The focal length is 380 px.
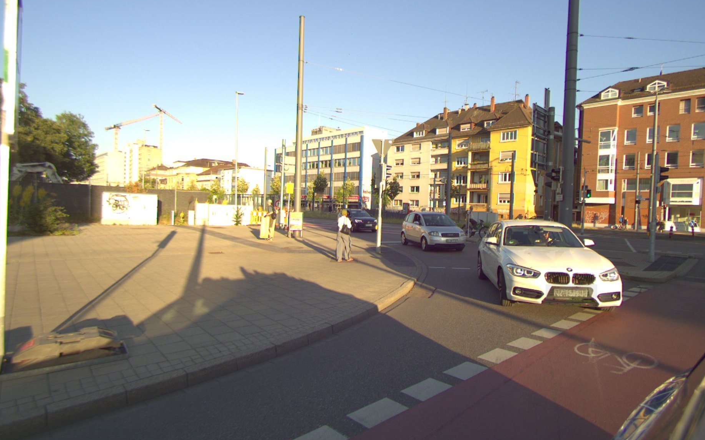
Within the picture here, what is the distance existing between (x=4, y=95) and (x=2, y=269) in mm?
6948

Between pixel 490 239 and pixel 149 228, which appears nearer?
pixel 490 239

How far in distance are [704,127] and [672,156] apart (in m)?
5.21

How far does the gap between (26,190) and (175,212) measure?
8.02m

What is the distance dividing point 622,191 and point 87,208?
60.3m

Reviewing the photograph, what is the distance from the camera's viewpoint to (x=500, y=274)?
7150 mm

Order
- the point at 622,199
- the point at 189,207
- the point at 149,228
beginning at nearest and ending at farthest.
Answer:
the point at 149,228 < the point at 189,207 < the point at 622,199

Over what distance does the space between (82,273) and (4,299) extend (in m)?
2.43

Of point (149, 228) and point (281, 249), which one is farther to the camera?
point (149, 228)

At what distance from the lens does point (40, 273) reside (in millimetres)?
7766

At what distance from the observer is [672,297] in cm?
722

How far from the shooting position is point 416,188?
254 ft

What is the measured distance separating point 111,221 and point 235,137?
1145cm

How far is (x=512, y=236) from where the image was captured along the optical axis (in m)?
9.12

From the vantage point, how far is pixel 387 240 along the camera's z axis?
18801 mm

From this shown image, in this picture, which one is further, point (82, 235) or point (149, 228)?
point (149, 228)

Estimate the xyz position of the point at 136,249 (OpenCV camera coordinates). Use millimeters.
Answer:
(-7236, 945, 12684)

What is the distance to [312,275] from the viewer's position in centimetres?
846

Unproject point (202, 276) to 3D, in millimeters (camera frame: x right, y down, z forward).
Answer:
(-3183, 1151, 8101)

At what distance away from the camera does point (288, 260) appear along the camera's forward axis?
11155mm

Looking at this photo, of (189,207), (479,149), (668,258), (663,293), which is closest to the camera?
(663,293)

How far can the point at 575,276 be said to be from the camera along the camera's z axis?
19.7 feet

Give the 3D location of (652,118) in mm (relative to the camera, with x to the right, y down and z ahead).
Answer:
(38760, -12644, 50004)
